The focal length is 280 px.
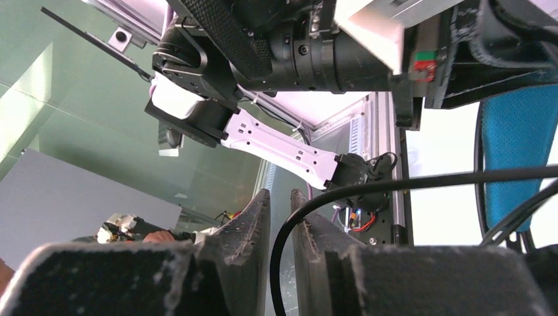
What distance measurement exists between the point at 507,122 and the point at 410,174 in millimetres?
374

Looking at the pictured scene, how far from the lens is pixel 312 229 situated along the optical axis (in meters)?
0.089

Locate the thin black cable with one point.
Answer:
(421, 181)

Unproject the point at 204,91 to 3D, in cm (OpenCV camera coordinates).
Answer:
(-6.1, -5.3, 22.3)

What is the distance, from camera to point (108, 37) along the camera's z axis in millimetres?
678

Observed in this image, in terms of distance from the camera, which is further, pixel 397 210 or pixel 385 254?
pixel 397 210

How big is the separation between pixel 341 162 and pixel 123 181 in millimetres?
1957

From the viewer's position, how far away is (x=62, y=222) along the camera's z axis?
5.567 feet

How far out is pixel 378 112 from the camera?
68.8 centimetres

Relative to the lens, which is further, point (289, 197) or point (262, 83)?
point (289, 197)

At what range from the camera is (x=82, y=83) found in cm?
130.0

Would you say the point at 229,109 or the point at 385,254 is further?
the point at 229,109

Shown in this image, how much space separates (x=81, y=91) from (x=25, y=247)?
98.4 cm

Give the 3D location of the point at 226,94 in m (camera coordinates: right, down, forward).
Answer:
(-0.043, -0.050, 0.221)

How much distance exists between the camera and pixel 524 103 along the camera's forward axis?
0.181 m

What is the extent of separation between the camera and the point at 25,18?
1.081 m

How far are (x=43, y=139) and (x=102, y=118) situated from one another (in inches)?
21.05

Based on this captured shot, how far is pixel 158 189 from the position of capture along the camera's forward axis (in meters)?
2.066
